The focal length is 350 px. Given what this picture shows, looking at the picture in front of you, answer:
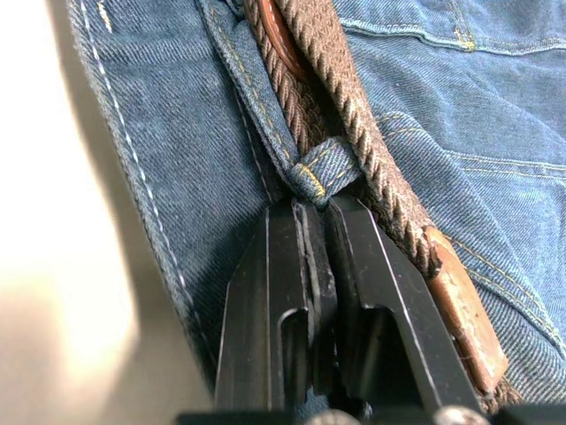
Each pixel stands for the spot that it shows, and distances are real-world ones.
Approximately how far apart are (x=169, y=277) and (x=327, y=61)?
0.065 metres

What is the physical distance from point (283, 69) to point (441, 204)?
0.062 metres

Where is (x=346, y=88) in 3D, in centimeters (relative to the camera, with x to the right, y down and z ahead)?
(1.5, -3.0, 8.7)

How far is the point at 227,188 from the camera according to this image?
0.091 meters

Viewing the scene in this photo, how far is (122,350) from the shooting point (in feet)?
0.268

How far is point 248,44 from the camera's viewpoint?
9.8cm

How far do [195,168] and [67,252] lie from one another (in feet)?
0.121

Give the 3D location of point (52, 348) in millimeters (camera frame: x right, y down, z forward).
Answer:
(-52, 31, 77)

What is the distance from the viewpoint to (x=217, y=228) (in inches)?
3.40

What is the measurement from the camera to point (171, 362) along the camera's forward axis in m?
0.084

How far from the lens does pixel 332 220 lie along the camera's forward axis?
74 millimetres

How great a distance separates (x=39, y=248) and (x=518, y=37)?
231 millimetres

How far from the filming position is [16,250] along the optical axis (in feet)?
0.262

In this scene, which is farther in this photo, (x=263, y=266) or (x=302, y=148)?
(x=302, y=148)

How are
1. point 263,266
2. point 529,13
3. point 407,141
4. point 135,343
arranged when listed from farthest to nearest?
point 529,13 → point 407,141 → point 135,343 → point 263,266

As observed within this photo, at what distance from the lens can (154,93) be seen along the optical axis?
0.293 ft

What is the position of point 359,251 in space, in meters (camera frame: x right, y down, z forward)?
(0.014, 0.008, 0.064)

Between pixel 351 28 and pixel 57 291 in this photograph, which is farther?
pixel 351 28

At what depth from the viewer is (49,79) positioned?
0.311 feet

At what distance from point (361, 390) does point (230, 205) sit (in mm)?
51

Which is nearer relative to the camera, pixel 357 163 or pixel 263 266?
pixel 263 266

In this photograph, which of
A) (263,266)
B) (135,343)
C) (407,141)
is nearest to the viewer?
(263,266)

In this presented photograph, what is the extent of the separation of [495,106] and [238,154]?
0.126 m
